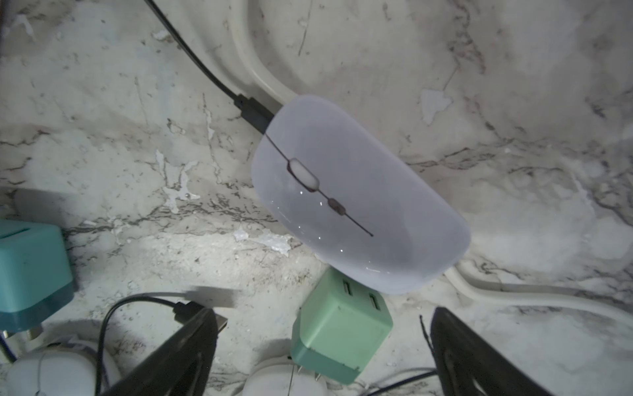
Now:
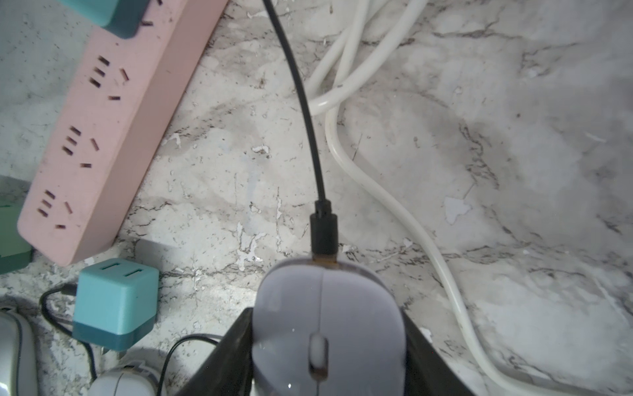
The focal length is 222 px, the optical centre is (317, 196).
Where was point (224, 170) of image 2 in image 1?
[118, 73]
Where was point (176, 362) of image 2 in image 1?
[118, 328]
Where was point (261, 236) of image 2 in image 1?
[193, 166]
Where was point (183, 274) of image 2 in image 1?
[96, 227]
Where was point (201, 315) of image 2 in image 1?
[135, 274]
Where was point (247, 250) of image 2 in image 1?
[177, 187]
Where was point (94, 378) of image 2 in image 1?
[12, 364]
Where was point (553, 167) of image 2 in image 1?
[549, 39]
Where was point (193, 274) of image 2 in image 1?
[111, 226]
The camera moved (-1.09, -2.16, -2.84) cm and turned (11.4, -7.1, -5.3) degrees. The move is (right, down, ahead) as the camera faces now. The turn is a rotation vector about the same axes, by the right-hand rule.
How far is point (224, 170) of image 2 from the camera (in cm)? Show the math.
Match in image 1: (118, 73)
Lens distortion: small, but non-square pixels can throw off triangulation
Depth ≈ 14.9 cm
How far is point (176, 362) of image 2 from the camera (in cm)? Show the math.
Match in image 1: (118, 328)
Lens distortion: small, but non-square pixels can throw off triangulation
Depth ≈ 16.7 cm
